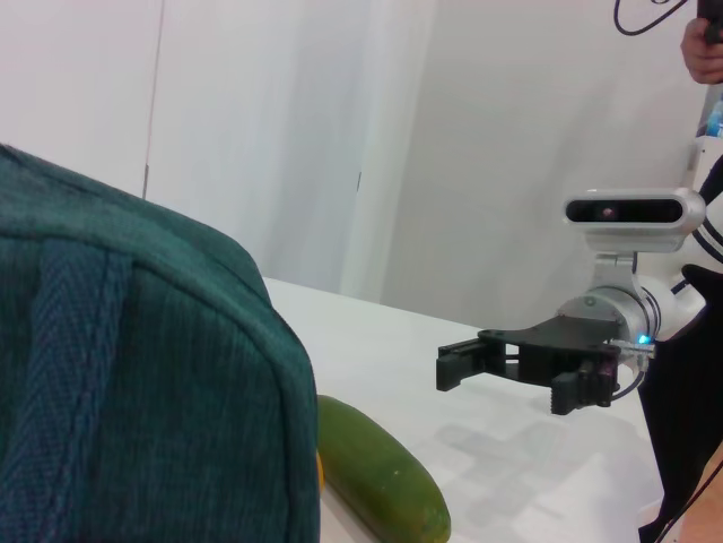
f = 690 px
depth from camera for the cucumber located at (379,476)
Give it in centimeters.

40.4

distance from camera to point (473,241), in centimeters?

163.8

Is the distance from the camera to point (339,183) greater than the distance to point (549,199)? Return a boolean.

False

Which of these is closer to the viewer: point (342,466) or point (380,209)?

point (342,466)

please estimate depth for point (424,403)
Give it in centimeters.

62.2

